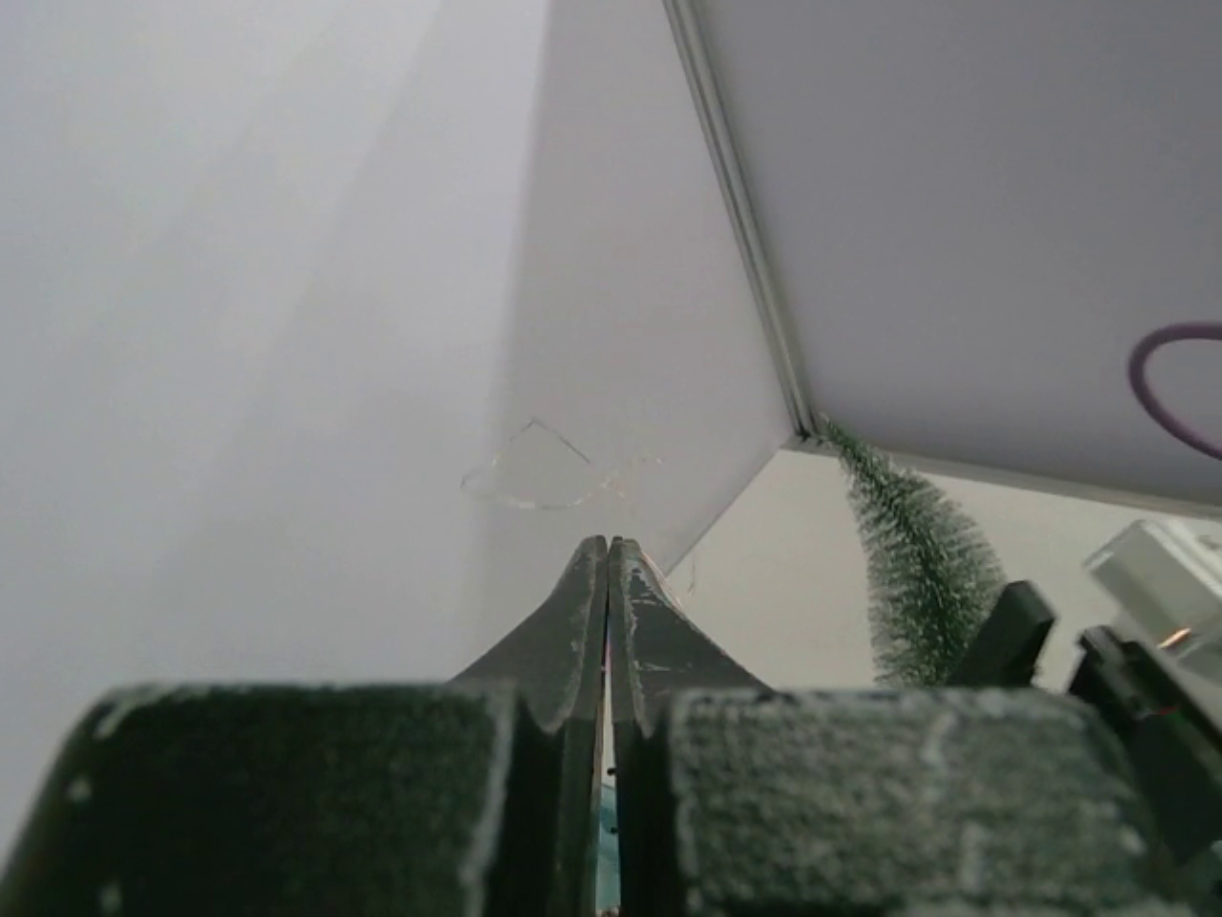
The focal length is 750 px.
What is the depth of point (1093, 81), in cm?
70.1
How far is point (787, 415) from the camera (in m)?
1.21
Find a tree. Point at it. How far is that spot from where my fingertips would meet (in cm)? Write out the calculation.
Where the fingertips would meet: at (608, 553), depth ≈ 14.9 cm
Tree: at (917, 554), depth ≈ 49.8 cm
Forward = object depth − fingertip depth = 49.8 − 14.9 = 34.9 cm
Right of the fingertips ≈ 20.3 cm
Down from the fingertips ≈ 4.3 cm
Total distance = √(forward² + right² + down²) = √(34.9² + 20.3² + 4.3²) = 40.6 cm
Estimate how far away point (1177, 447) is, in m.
0.85
